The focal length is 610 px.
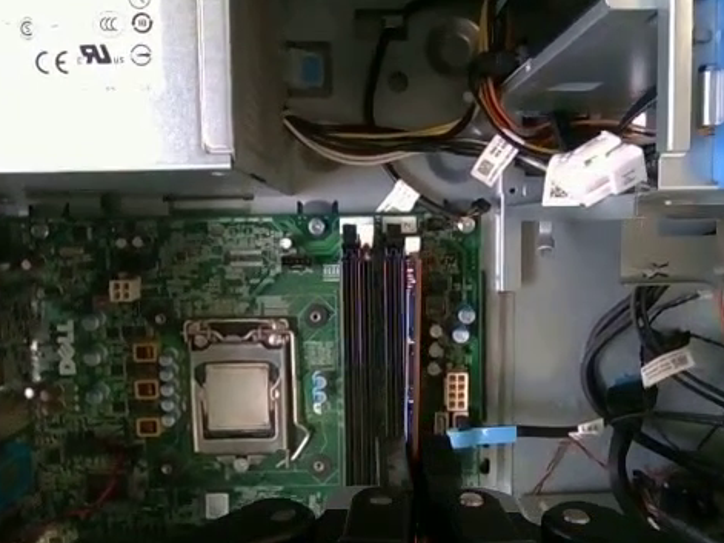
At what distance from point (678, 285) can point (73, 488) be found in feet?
1.07

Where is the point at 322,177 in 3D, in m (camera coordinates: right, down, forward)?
(-0.020, -0.046, 0.300)

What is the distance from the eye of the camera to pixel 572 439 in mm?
296

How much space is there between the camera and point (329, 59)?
0.969 feet

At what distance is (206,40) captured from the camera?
0.15 meters

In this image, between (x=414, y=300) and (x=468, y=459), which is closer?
(x=414, y=300)

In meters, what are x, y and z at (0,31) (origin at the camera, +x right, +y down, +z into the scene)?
(-0.087, -0.058, 0.145)

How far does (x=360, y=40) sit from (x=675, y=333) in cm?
22.2

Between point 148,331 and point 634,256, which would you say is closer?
point 634,256

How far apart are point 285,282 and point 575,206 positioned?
5.70 inches

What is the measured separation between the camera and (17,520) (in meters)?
0.30

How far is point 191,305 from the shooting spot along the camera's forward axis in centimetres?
29.4

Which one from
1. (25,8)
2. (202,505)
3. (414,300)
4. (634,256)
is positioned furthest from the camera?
(202,505)

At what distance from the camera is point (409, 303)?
0.28m

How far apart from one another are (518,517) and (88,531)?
26.4 cm

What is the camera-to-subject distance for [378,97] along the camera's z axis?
298 millimetres

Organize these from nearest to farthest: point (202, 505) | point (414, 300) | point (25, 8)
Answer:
point (25, 8) < point (414, 300) < point (202, 505)

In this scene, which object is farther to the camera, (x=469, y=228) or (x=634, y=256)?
(x=469, y=228)

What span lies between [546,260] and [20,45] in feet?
0.82

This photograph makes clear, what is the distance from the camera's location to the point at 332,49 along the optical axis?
29.5cm

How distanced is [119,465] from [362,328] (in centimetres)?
13.9

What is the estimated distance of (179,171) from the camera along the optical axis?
15.1 cm

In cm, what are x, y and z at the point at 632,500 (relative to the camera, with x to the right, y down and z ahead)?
(11.7, 9.9, 26.0)
